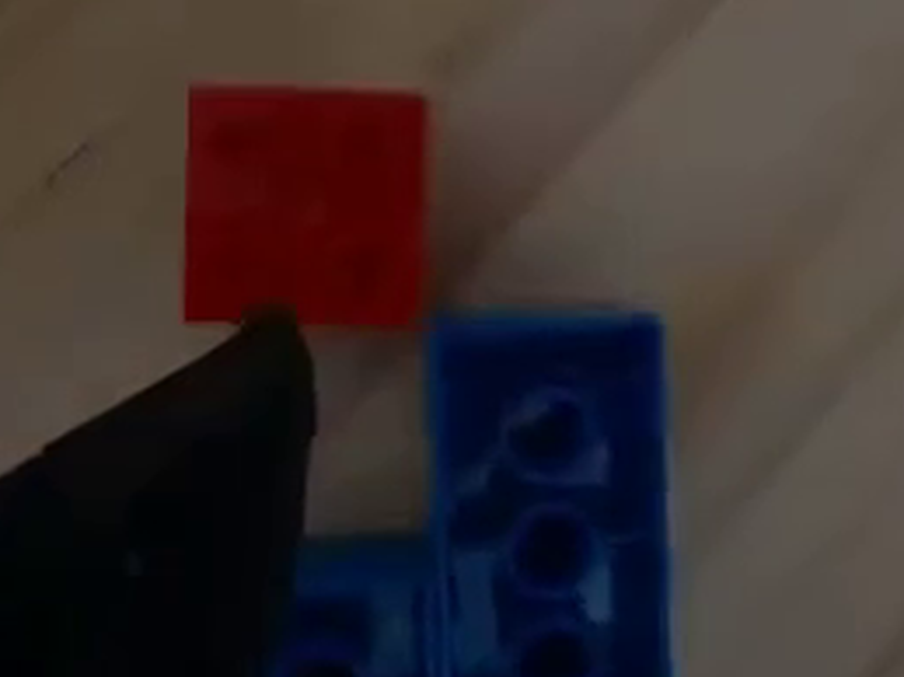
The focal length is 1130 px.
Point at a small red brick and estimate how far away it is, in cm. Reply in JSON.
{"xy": [305, 200], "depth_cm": 15.0}
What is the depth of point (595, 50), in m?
0.174
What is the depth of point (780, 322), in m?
0.178
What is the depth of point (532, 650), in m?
0.153
